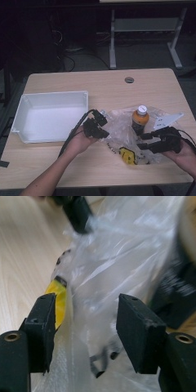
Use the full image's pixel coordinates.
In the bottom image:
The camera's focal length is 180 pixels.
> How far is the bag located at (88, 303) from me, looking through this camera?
Along the camera's viewing axis, the bag located at (88, 303) is 191 millimeters out.
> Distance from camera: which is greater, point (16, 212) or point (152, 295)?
Between point (152, 295) and point (16, 212), the one that lies farther from the camera is point (16, 212).
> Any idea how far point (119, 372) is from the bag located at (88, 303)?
Measured in 3D, the distance from point (119, 372) to the bag located at (88, 303) is 73 millimeters.
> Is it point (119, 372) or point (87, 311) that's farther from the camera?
Of point (119, 372) and point (87, 311), the one with the larger depth is point (87, 311).
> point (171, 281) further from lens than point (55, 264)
nope
